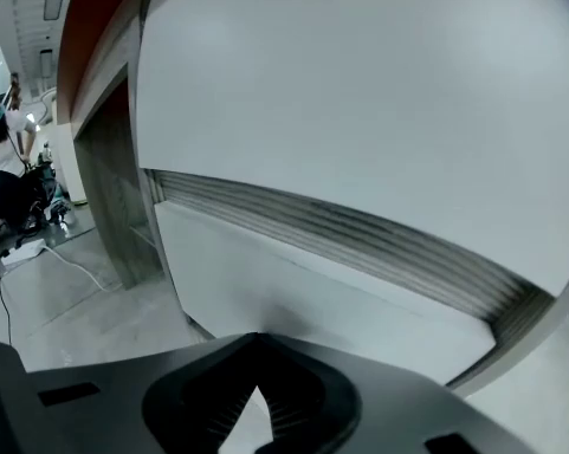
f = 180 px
**So is point [169, 252] further from the camera than 0.3 metres, would you say?
[A] No
[B] Yes**
[A]

**Now find how far point [289, 161] is from point [115, 312].
[A] 0.882 metres
[B] 0.465 metres**
[A]

**Find the distance between point [325, 138] and the camera.
[A] 0.016 metres
[B] 0.070 metres
[C] 0.043 metres
[D] 0.026 metres**
[C]

**I'd like to know the distance between point [169, 252] and point [135, 148].
[A] 0.010 metres
[B] 0.040 metres
[C] 0.020 metres
[D] 0.081 metres**
[D]

**Give an estimate of the distance between point [121, 122] and point [116, 332].
[A] 1.401 metres
[B] 4.616 metres
[C] 2.543 metres
[D] 0.771 metres**
[D]

